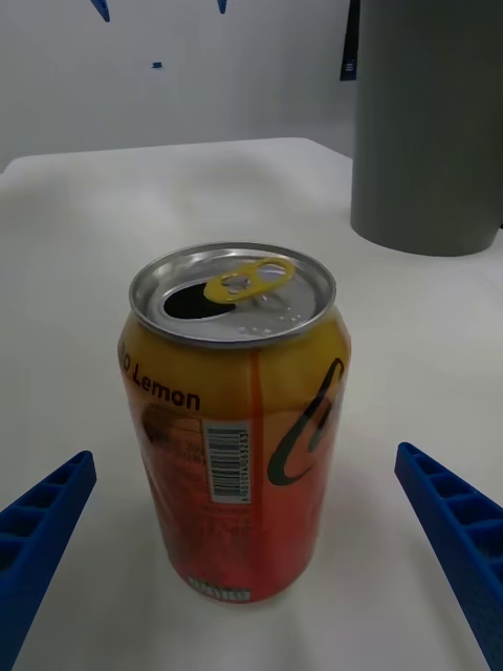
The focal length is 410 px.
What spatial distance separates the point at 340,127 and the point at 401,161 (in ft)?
4.881

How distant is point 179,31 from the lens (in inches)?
52.36

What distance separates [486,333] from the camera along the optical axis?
1.035 feet

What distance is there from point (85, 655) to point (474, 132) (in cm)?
43.3

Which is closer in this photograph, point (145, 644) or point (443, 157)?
point (145, 644)

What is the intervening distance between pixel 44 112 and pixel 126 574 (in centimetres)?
159.2

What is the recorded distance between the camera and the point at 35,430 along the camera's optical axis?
0.230 metres

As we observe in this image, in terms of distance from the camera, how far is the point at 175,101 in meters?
1.445

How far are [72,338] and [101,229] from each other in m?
0.222

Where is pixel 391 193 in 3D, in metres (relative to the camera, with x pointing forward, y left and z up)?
(0.410, -0.144, 0.146)

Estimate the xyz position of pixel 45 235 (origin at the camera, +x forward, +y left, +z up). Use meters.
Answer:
(0.465, 0.229, 0.118)

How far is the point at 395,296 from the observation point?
0.363 metres

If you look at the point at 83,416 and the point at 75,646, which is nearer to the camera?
the point at 75,646

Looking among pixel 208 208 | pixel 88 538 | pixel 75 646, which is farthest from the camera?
pixel 208 208

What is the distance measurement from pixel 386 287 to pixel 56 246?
1.119 ft

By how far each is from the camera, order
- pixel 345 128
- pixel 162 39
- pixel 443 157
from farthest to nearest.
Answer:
pixel 345 128, pixel 162 39, pixel 443 157

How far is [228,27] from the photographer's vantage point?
1.362 metres

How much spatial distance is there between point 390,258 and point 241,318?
14.20 inches

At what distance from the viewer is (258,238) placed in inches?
18.45

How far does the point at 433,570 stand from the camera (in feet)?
0.568

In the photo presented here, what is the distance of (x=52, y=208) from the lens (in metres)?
0.538

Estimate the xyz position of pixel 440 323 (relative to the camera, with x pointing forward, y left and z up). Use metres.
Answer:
(0.328, -0.154, 0.012)

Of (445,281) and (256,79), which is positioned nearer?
(445,281)
